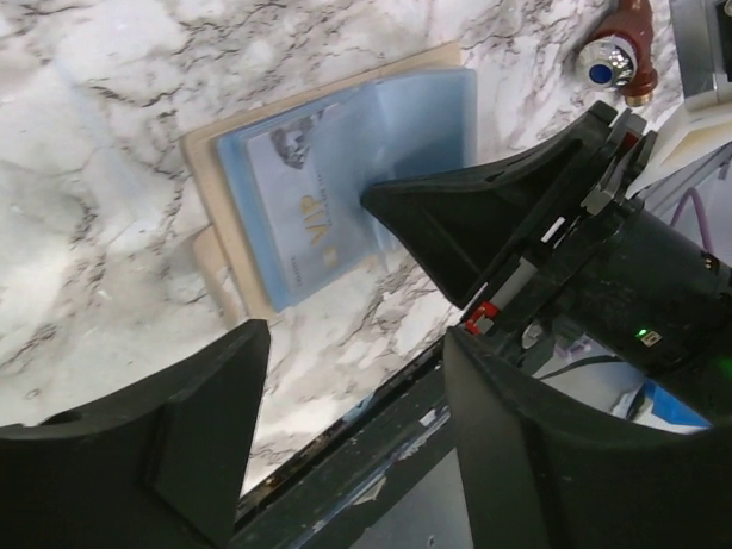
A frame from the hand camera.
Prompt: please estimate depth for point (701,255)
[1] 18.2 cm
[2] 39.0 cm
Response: 1

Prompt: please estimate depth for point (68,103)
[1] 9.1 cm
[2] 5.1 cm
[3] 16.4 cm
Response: 3

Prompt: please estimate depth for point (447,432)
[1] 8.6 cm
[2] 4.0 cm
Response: 1

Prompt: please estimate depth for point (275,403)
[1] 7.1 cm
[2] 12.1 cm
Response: 2

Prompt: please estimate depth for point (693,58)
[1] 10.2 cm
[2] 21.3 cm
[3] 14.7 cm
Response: 3

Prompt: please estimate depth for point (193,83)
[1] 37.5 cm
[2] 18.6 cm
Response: 2

